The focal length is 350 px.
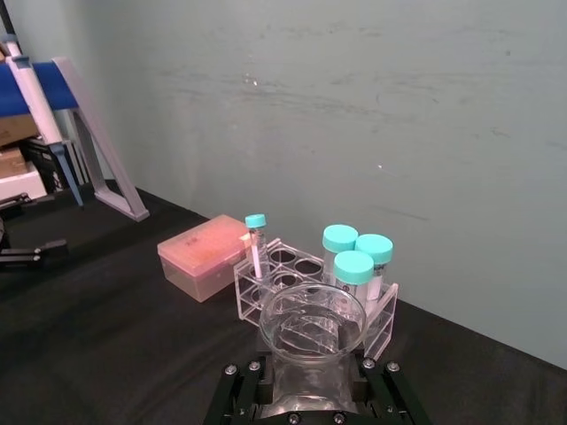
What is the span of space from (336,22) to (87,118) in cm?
46.0

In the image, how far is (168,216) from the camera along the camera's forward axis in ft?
2.115

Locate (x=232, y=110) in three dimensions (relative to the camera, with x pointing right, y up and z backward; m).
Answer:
(-0.127, 0.261, -0.884)

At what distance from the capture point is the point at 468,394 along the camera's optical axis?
324 millimetres

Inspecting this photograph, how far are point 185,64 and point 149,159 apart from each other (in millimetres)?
444

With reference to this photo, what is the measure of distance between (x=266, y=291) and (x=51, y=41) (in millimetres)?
1544

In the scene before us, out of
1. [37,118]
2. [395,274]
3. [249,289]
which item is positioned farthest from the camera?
[395,274]

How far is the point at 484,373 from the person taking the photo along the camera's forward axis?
0.340 meters

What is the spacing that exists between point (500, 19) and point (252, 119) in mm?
529

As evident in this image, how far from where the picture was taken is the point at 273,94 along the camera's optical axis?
78.3cm

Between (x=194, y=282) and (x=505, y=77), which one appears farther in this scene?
(x=505, y=77)

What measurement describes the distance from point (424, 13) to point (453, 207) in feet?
1.065

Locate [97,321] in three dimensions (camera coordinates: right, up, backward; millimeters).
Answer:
(-223, -132, -418)

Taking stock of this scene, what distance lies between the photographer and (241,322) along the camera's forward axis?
15.97 inches

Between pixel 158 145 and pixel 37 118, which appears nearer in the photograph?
pixel 37 118

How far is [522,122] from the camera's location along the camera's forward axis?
0.511m

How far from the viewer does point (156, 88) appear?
1056 mm

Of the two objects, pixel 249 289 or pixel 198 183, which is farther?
pixel 198 183

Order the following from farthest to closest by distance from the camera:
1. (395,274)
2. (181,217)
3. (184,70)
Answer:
(184,70) → (395,274) → (181,217)

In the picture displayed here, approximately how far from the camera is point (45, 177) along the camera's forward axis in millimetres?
1673

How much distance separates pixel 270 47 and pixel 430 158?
15.86 inches

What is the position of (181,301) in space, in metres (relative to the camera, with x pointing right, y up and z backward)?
(-0.128, -0.112, -0.441)

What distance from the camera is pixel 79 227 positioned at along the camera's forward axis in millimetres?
619
